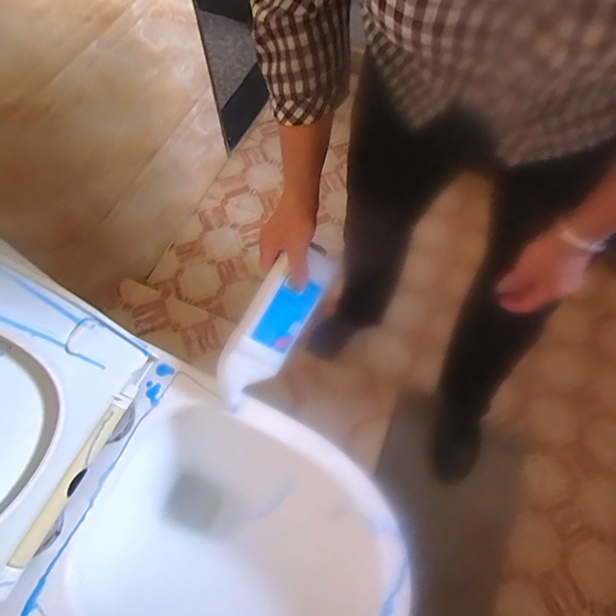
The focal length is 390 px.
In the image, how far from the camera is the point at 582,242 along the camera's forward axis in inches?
16.47

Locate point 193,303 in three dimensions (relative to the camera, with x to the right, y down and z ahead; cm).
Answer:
(-32.2, -1.3, 109.0)

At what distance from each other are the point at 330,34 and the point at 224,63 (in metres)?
1.18

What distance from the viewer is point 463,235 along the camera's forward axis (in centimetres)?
107.9

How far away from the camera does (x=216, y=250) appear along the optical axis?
46.46 inches

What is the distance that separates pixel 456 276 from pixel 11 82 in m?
1.03

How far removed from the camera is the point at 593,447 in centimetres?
97.2

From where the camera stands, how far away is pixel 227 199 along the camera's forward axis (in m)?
1.27

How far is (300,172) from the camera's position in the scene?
476 millimetres

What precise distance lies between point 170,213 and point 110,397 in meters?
0.78

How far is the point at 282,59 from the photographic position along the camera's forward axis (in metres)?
0.39

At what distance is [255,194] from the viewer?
1.30 m

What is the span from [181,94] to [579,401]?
1306 millimetres

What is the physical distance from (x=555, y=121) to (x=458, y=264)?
2.267 ft

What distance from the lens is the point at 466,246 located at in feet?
3.52

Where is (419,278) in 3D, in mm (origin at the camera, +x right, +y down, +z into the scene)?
(316, -83, 1108)

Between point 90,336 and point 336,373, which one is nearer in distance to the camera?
point 90,336

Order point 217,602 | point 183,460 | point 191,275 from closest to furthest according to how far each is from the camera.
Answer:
point 217,602 < point 183,460 < point 191,275

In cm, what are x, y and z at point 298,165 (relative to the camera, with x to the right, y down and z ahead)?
(-1.2, -17.2, 47.2)

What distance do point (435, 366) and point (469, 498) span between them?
31.0cm

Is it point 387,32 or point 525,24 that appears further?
point 387,32

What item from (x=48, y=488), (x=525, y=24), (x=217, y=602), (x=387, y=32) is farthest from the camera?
(x=217, y=602)
